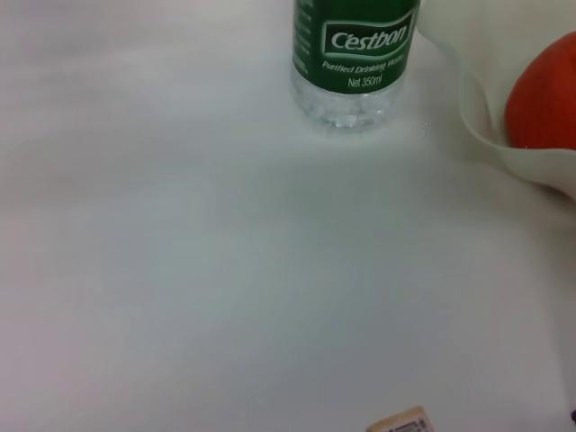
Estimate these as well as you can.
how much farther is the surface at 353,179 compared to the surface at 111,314 4.6 centimeters
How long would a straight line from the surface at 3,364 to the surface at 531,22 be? 32.7 centimeters
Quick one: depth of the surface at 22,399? 20.8 centimeters
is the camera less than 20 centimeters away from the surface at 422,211 no
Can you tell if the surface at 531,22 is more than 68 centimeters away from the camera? no
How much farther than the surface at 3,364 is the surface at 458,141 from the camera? 7.7 centimeters
